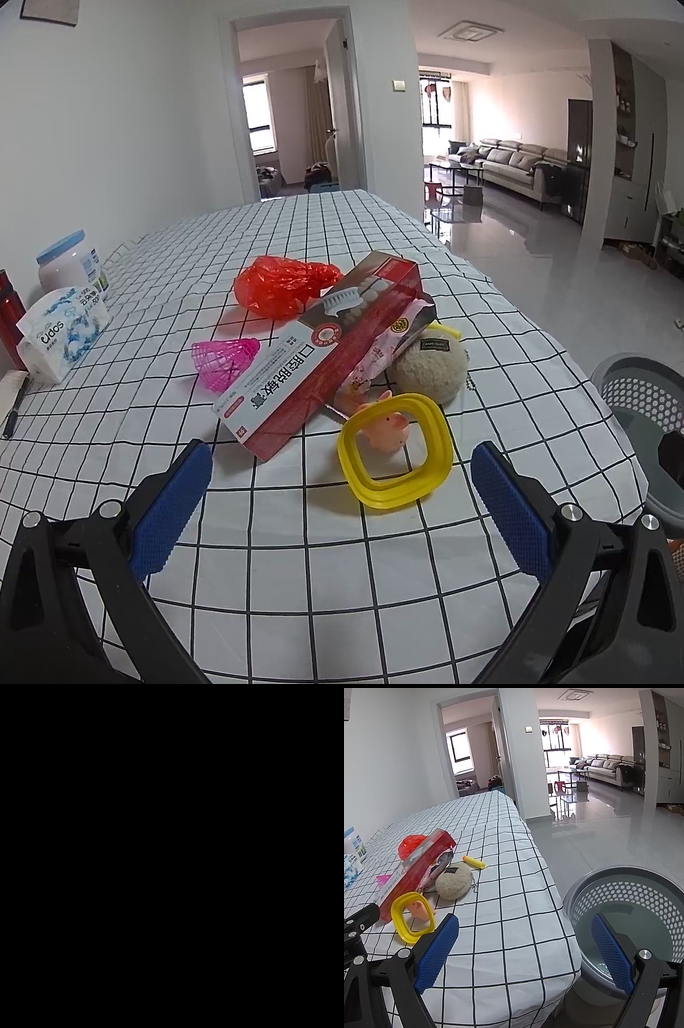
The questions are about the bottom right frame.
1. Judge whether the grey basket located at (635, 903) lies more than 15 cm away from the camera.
Yes.
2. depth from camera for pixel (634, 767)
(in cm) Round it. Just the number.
314
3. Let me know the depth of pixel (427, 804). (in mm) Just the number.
1873
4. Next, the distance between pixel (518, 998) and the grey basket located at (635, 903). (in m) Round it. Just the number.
0.33
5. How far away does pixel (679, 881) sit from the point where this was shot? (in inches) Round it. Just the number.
42
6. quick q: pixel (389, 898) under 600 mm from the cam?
Yes.
